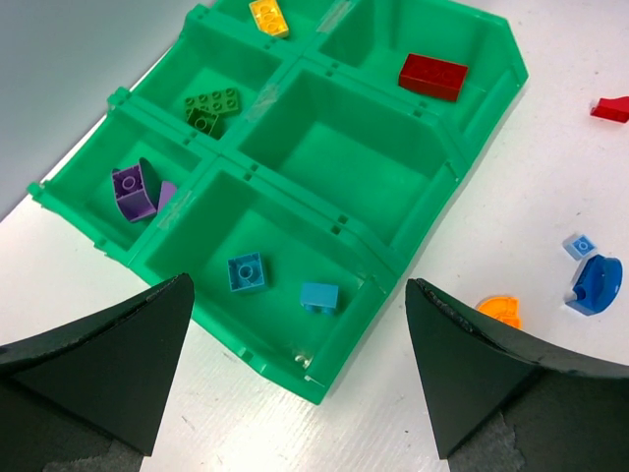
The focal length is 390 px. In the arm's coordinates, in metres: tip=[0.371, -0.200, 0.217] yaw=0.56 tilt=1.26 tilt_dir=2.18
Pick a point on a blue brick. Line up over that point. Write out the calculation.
Blue brick: at (319, 297)
Going straight down, the gripper lands at: (339, 337)
Error right in the image ≈ -0.017 m
Error up in the image ≈ 0.034 m
Image right, in the arm's axes = (cos(yaw), sin(yaw)) = (cos(0.56), sin(0.56)) = (0.847, 0.531)
Image up, in the arm's axes = (-sin(yaw), cos(yaw)) = (-0.531, 0.847)
Move = error right · image right + error up · image up = -0.017 · (0.847, 0.531) + 0.034 · (-0.531, 0.847) = (-0.032, 0.020) m
Goal = tip + move = (0.371, -0.200) + (-0.032, 0.020) = (0.339, -0.180) m
Distance to move = √((-0.032)² + 0.020²) = 0.038 m
Lined up before the move (within 0.02 m)? 0.038 ≥ 0.02, so no
